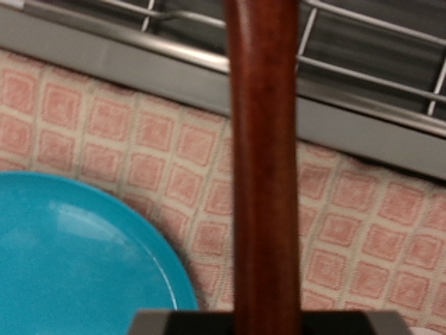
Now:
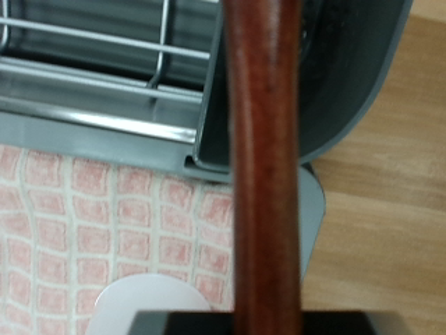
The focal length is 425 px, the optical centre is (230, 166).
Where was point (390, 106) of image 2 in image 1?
out of view
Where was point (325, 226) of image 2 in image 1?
out of view
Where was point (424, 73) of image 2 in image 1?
out of view
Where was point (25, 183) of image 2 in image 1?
[331, 204]
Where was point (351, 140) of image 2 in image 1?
out of view
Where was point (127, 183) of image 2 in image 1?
[437, 214]
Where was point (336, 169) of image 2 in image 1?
out of view
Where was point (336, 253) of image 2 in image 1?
out of view
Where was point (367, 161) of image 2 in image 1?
out of view
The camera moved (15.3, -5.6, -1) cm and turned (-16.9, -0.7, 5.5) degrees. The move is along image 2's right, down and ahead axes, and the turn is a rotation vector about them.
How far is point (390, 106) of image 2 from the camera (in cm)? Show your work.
Match in image 1: out of view, so can't triangulate
Depth ≈ 29.7 cm
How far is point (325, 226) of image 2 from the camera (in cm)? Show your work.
Match in image 1: out of view, so can't triangulate
Depth ≈ 34.0 cm
